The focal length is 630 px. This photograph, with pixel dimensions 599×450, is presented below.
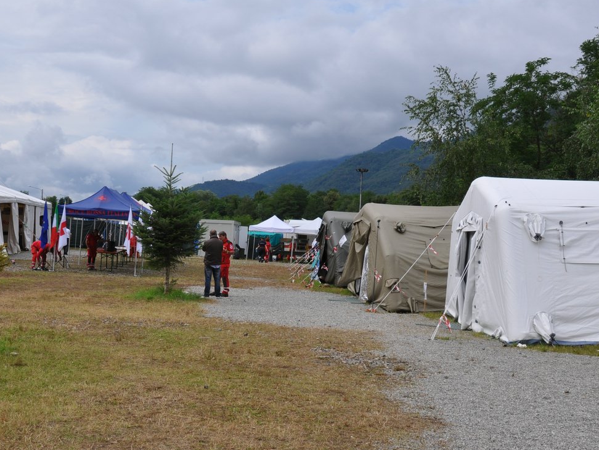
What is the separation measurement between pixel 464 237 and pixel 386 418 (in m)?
7.87

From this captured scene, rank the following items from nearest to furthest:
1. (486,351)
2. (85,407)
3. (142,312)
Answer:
(85,407) < (486,351) < (142,312)

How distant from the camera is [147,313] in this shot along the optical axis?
40.6 ft

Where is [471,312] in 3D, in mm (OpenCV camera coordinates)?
(3312, 1720, 12573)

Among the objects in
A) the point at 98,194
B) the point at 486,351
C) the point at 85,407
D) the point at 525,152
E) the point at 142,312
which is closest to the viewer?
the point at 85,407

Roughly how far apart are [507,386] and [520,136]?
32.3 m

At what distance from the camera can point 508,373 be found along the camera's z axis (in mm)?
8665

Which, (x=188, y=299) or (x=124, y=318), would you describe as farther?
(x=188, y=299)

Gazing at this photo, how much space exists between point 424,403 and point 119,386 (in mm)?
3326

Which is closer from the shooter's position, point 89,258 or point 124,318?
point 124,318

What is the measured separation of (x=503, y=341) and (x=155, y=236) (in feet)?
28.3

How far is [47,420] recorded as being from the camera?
5.21 m

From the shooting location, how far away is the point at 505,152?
30.5 metres

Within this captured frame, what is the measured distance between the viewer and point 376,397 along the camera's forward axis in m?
6.97

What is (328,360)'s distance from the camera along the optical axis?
8.90 m

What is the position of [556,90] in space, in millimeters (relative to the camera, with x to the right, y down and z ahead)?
(15542, -8117, 40793)

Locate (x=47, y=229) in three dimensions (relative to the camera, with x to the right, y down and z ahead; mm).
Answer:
(-9244, 165, 22251)

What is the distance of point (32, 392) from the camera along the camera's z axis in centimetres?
604

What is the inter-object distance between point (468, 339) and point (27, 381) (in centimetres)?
764

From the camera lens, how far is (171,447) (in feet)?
15.9

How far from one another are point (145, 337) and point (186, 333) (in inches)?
34.1

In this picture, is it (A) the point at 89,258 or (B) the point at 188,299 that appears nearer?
(B) the point at 188,299

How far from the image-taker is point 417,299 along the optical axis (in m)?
15.4
